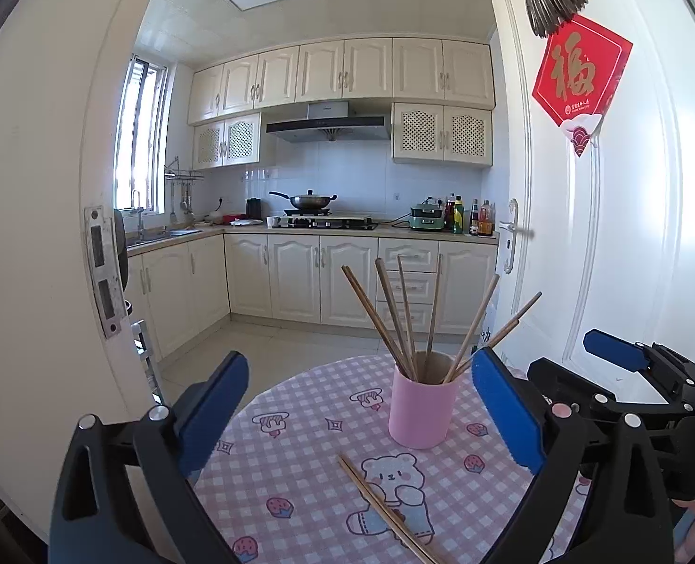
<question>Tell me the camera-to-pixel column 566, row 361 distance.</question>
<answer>1.7 ft</answer>
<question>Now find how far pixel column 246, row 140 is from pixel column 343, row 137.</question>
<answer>2.7 ft</answer>
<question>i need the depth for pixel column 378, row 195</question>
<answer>7.6 ft</answer>
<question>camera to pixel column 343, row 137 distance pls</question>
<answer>7.0 ft</answer>
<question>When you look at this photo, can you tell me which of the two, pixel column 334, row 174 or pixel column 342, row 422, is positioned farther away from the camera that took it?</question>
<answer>Pixel column 334, row 174</answer>
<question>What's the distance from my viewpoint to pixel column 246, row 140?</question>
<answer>7.0 ft</answer>
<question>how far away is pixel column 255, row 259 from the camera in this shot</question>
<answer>7.0 ft</answer>
